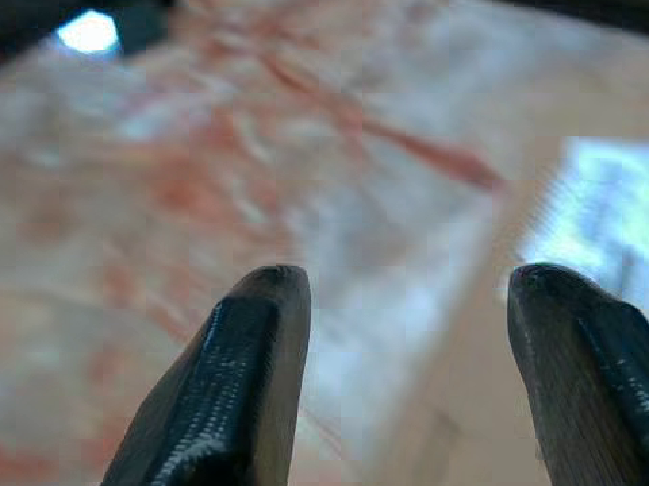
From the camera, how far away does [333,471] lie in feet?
0.670

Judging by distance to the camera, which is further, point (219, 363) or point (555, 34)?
point (555, 34)

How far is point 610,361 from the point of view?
6.3cm

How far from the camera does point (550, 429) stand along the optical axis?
80 millimetres

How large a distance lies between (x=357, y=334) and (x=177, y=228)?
0.146 m

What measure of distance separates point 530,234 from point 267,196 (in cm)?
15.2

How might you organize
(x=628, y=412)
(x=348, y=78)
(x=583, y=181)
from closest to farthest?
(x=628, y=412) < (x=583, y=181) < (x=348, y=78)

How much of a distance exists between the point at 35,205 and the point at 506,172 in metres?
0.330

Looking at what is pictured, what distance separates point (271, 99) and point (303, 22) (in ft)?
0.299

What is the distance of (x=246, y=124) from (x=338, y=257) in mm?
145

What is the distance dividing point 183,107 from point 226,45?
0.242ft

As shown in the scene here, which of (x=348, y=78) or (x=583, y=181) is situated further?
(x=348, y=78)

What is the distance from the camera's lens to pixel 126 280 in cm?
32.1

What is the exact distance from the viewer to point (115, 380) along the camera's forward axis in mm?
277

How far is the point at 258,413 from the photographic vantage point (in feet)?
0.203

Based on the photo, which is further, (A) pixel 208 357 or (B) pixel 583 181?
(B) pixel 583 181

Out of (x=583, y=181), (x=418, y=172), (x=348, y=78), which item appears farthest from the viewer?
(x=348, y=78)

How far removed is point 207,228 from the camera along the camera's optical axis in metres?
0.321

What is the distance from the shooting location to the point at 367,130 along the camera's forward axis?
0.320m

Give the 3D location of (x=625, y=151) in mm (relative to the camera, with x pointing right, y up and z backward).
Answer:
(133, 41, -233)

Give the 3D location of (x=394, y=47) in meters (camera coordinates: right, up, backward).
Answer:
(0.046, 0.130, -0.361)

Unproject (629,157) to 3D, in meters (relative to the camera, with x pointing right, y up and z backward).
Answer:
(0.133, 0.038, -0.230)

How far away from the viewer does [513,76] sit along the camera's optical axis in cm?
29.9
